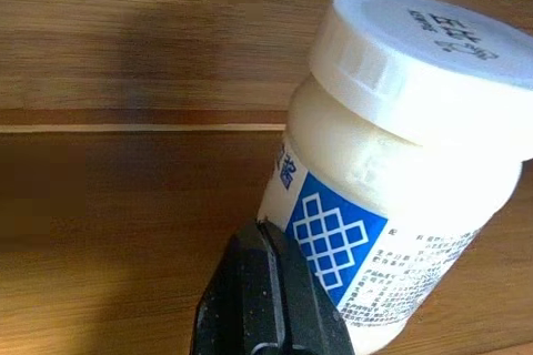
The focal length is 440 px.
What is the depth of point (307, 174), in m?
0.099
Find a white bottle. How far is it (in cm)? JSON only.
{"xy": [421, 110], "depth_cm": 7.5}
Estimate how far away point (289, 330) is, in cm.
7.3
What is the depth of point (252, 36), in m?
0.219
